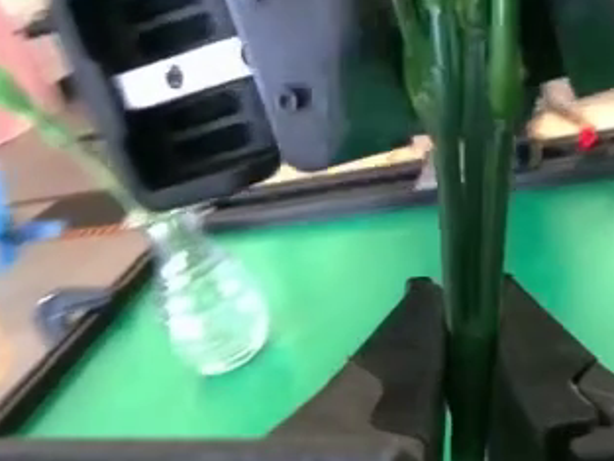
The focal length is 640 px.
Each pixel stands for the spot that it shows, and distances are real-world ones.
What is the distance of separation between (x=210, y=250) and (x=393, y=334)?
1.313ft

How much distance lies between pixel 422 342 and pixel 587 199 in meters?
0.496

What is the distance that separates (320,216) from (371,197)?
0.196 feet

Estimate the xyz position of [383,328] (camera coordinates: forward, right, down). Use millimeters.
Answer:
(85, 10, 13)

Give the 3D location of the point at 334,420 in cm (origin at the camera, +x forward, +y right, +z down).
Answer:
(6.2, 0.3, 1.8)

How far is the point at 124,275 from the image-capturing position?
0.660 meters

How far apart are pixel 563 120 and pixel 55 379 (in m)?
0.519

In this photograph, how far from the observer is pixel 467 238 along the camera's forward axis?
83 millimetres

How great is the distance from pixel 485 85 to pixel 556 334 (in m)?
0.033

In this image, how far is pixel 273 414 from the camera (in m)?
0.434

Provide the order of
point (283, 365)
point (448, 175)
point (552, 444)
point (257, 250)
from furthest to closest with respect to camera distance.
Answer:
point (257, 250) → point (283, 365) → point (448, 175) → point (552, 444)

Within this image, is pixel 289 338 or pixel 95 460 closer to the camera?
pixel 95 460

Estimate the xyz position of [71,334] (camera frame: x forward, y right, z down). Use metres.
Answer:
(0.605, -0.206, 0.092)

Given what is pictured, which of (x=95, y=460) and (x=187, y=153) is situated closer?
(x=95, y=460)

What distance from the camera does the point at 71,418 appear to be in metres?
0.517

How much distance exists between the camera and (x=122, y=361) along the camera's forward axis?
0.562 meters

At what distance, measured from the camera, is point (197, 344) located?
0.481m

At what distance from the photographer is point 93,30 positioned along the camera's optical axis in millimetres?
160

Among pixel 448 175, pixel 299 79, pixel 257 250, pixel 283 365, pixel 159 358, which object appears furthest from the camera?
pixel 257 250

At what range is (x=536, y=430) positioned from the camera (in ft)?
0.200

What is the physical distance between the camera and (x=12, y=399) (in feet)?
1.797

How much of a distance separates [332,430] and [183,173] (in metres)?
0.118

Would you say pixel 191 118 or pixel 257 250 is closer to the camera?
pixel 191 118
